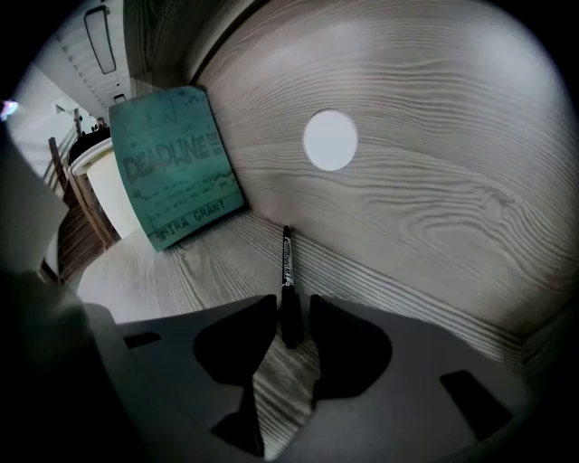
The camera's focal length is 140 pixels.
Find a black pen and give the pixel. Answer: <287, 258>
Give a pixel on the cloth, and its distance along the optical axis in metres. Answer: not in view
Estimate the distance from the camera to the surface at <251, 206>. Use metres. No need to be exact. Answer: 0.23 meters
